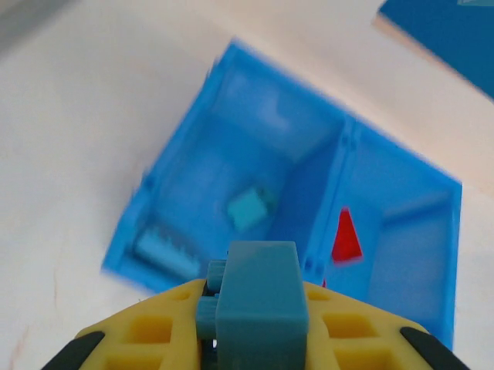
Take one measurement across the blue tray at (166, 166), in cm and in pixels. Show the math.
Actual size ≈ 30.4 cm
Edge pixels: (162, 151), (453, 332)
Size in the image = √((453 − 162)² + (332 − 151)²) = 343 px
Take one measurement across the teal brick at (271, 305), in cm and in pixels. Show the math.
Actual size ≈ 1.9 cm
Edge pixels: (216, 305), (306, 305)
Size in the image = 306 − 216 = 90 px
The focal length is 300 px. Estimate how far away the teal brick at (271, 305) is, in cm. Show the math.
Depth = focal length × actual size ÷ size in the image = 300 × 1.9 ÷ 90 = 6.3 cm
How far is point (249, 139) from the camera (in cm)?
39.3
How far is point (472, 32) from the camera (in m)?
0.35
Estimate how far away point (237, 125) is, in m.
0.38
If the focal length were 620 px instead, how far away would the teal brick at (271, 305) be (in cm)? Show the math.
Depth = focal length × actual size ÷ size in the image = 620 × 1.9 ÷ 90 = 13.1 cm
